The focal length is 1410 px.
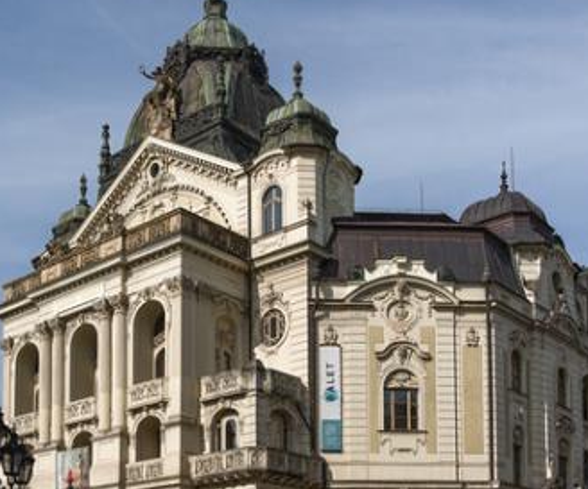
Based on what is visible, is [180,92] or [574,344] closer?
[574,344]

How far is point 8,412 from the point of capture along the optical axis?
3975cm

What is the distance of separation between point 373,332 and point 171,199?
8.39 metres

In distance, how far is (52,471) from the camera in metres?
38.6

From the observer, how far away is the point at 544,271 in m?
36.0

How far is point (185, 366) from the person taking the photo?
3615 cm

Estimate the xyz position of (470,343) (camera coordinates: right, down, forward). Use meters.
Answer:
(4.35, 2.43, 34.83)

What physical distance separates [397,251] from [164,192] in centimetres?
833

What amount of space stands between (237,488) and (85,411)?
5.59 metres

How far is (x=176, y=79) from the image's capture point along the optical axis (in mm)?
40287

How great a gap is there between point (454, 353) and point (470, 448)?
7.76 ft

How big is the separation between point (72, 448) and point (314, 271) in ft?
28.5

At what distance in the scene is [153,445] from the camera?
122 ft

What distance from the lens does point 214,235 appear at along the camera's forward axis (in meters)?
37.5

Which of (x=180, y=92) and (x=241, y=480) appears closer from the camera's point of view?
(x=241, y=480)

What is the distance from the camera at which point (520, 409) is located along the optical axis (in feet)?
113

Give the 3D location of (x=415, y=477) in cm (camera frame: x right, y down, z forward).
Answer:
(296, 570, 3449)

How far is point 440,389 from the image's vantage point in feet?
113

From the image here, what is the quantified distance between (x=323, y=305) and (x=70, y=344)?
784cm

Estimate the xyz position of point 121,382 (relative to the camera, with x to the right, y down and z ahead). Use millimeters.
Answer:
(-4591, 3662, 37443)
